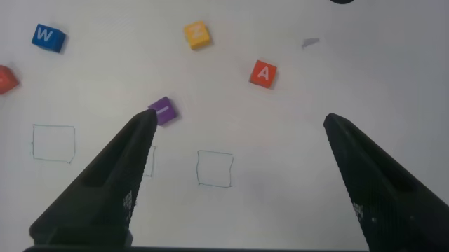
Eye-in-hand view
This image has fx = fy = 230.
Operator: how far the purple block at x=163, y=106 from the orange-red block at x=264, y=72
Answer in m. Roughly is fine. Digits only.
Robot: 0.15
Operator: What would you say the width of the orange-red block at x=264, y=72 is? Answer in m. Roughly is fine. Digits only.
Robot: 0.03
Operator: Depth of the purple block at x=163, y=106 from the viewer? Answer in m. Roughly is fine. Digits only.
Robot: 0.31
